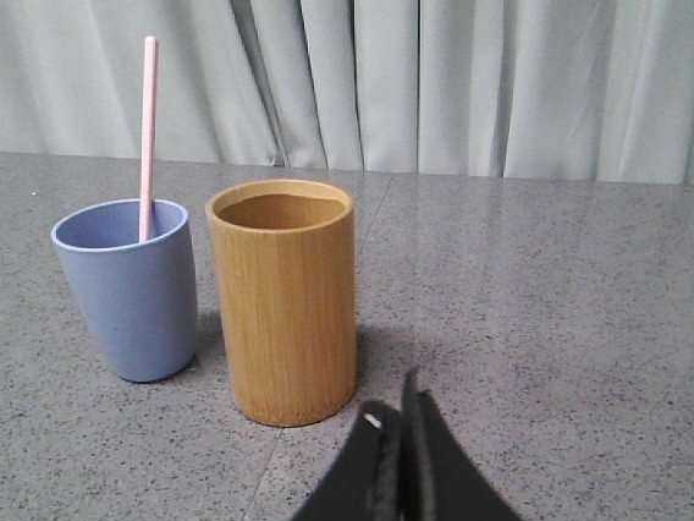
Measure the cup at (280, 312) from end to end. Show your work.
Actual span: about 14.9 cm
Edge pixels: (279, 180), (282, 424)
Apparent span = sqrt((282 - 279)^2 + (424 - 180)^2) = 244 px
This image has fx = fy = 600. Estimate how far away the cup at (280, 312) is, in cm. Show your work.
Distance from the camera = focal length * actual span / apparent span = 600 * 14.9 / 244 = 36.6 cm
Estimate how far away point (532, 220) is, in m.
0.638
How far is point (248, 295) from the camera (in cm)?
32.6
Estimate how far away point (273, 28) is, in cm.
70.7
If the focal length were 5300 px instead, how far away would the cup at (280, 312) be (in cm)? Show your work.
Distance from the camera = focal length * actual span / apparent span = 5300 * 14.9 / 244 = 323.6 cm
